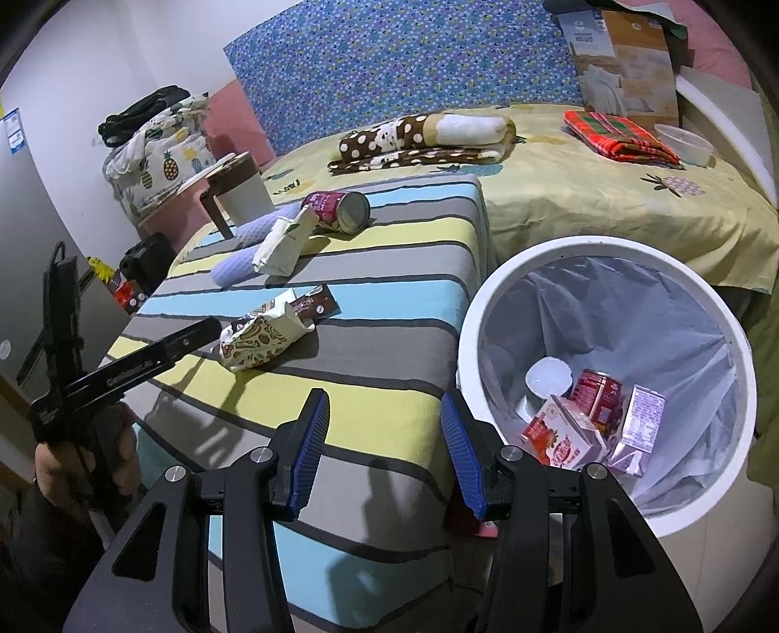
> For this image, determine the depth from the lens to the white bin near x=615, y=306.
8.9 inches
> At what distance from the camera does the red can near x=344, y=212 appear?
12.7 inches
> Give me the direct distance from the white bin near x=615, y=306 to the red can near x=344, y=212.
12.1 inches
